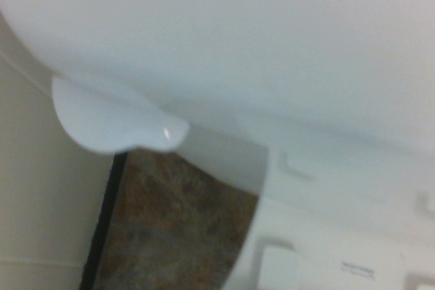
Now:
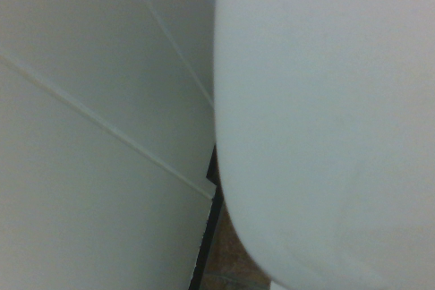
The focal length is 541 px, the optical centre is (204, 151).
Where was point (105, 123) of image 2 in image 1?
out of view
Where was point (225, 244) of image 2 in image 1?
[132, 199]
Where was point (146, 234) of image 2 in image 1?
[44, 168]
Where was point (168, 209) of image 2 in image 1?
[67, 151]
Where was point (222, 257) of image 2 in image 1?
[130, 210]
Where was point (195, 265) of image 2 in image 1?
[101, 213]
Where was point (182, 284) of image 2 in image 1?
[87, 226]
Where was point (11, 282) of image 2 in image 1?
out of view
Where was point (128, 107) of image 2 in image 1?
[16, 47]
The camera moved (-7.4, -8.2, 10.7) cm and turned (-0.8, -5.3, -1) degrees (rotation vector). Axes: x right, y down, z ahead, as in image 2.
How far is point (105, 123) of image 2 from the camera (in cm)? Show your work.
In image 1: out of view, so can't triangulate
Depth by eye ~ 44.5 cm
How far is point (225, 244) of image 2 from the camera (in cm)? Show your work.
In image 1: (132, 199)
Lens distortion: small
Corrected for the turn = (132, 199) rotated by (0.8, 5.3, 1) degrees = (182, 190)
Shift in y = 190 - 244 = -54 px
Pixels from centre = 190 - 151 = 39 px
Depth = (focal length * move down - pixels from centre * move ahead) / shift = (541 * (-8.2) - 39 * 10.7) / (-54) = (-4436.2 - 417.3) / (-54) = -4853.5 / (-54) = 89.9 cm
